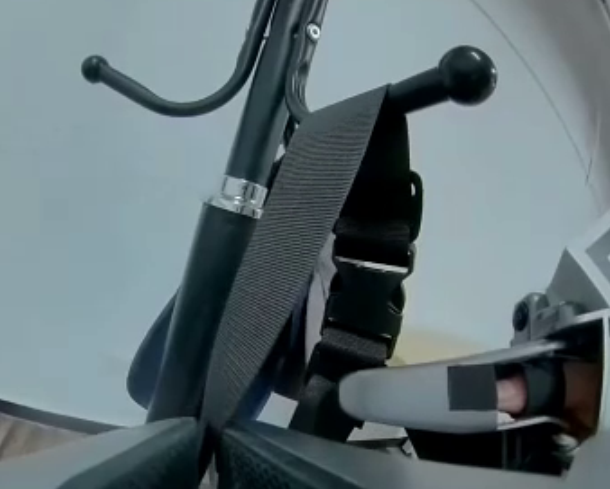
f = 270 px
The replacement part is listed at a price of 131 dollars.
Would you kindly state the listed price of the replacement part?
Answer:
The replacement part is listed at 131 dollars.
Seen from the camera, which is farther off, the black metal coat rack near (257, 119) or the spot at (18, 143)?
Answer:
the spot at (18, 143)
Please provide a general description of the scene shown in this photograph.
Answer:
A dark stand with curved, ball-tipped hooks is set against a pale wall, and a wide webbing strap with a black buckle hangs from one of the hooks. Parts of a gripper are visible along the lower edge, and a pale, rounded device with black bands enters from the right.
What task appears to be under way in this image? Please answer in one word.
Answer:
Hanging
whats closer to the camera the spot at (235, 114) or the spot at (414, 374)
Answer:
the spot at (414, 374)
